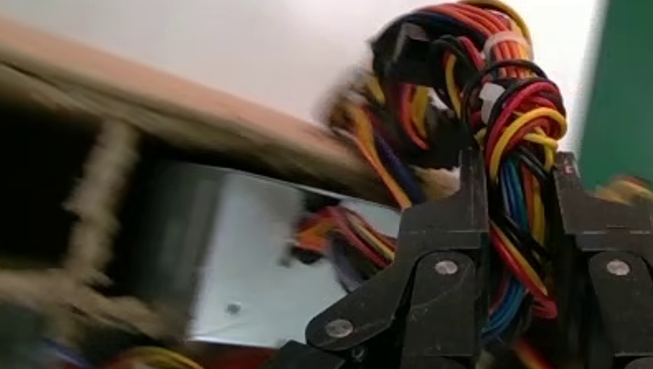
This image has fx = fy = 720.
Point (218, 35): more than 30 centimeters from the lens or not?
Yes

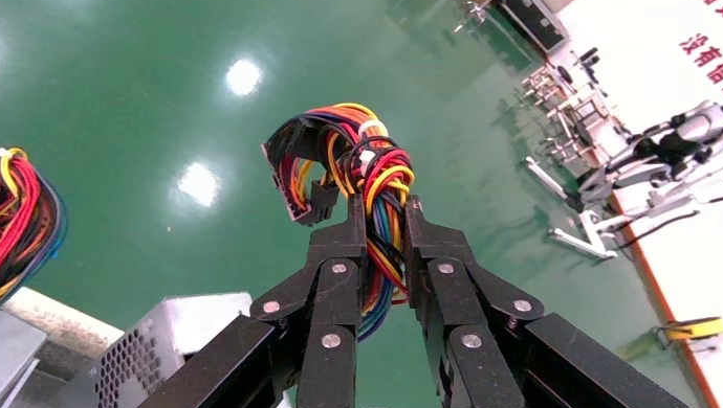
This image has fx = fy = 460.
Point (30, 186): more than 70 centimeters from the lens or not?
No

